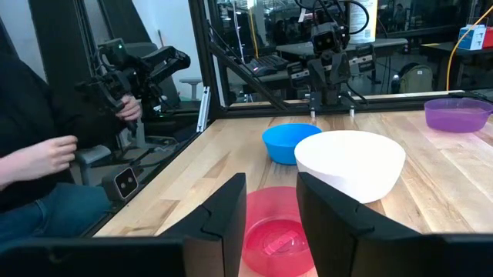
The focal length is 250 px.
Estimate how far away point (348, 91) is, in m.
0.748
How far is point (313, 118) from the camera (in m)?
0.726
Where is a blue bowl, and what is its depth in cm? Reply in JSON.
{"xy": [281, 137], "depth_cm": 54.7}
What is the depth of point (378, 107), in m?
0.708
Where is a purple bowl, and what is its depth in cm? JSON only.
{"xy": [456, 115], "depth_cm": 52.3}
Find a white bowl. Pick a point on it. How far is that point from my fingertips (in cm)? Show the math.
Where the fingertips would meet: at (273, 182), depth ~ 10.9 cm
White bowl: at (353, 158), depth ~ 44.2 cm
Forward = object depth - fingertip depth = 44.2 - 10.9 = 33.3 cm
Right of the fingertips ~ 17.3 cm
Down from the fingertips ~ 1.5 cm
Straight-line distance = sqrt(forward**2 + right**2 + down**2) = sqrt(33.3**2 + 17.3**2 + 1.5**2) = 37.6 cm
